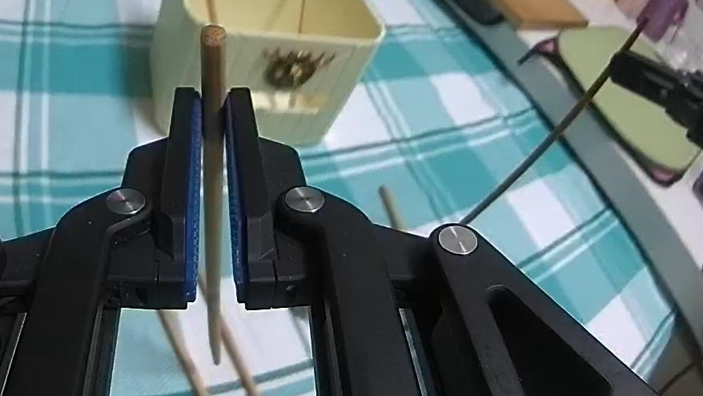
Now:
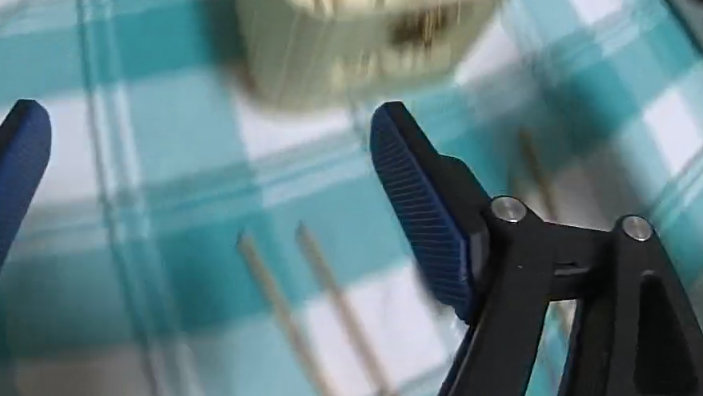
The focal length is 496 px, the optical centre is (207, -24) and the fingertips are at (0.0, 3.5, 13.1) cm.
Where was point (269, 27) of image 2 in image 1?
[170, 66]
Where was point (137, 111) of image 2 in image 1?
[55, 115]
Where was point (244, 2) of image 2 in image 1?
[156, 52]
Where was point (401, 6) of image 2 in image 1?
[275, 39]
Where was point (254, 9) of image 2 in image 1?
[162, 54]
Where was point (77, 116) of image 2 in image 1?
[6, 109]
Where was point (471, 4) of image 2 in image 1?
[333, 57]
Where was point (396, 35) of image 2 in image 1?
[271, 67]
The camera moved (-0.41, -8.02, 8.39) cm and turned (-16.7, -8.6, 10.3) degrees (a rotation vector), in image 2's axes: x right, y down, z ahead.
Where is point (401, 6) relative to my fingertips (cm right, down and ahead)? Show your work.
Same point in image 1: (275, 39)
Lens distortion: small
Without the rotation = (275, 39) rotated by (16.7, 8.6, -10.3) degrees = (352, -127)
Parallax in y = -127 - 6 = -133 px
Pixels from centre = -127 - (-24) = -103 px
Depth = (focal length * move down - pixels from centre * move ahead) / parallax = (496 * (-8.02) - (-103) * 8.39) / (-133) = (-3977.92 - (-864.17)) / (-133) = -3113.75 / (-133) = 23.4 cm
Right of the camera ~ 9.7 cm
Down from the camera ~ 1.5 cm
From the fingertips = (right, down, depth) - fingertips = (9.7, 1.5, 23.4) - (0.0, 3.5, 13.1) = (9.7, -2.0, 10.3) cm
Between the fingers? no
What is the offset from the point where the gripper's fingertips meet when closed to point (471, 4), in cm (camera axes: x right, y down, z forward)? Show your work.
Same point in image 1: (333, 57)
Lens distortion: large, but it has little effect on this depth
Without the rotation = (333, 57) rotated by (16.7, 8.6, -10.3) degrees = (416, -120)
Parallax in y = -120 - 4 = -124 px
Pixels from centre = -120 - (-24) = -96 px
Depth = (focal length * move down - pixels from centre * move ahead) / parallax = (496 * (-8.02) - (-96) * 8.39) / (-124) = (-3977.92 - (-805.44)) / (-124) = -3172.48 / (-124) = 25.6 cm
Right of the camera ~ 15.2 cm
Down from the camera ~ 1.6 cm
From the fingertips = (right, down, depth) - fingertips = (15.2, 1.6, 25.6) - (0.0, 3.5, 13.1) = (15.2, -1.9, 12.5) cm
Between the fingers? no
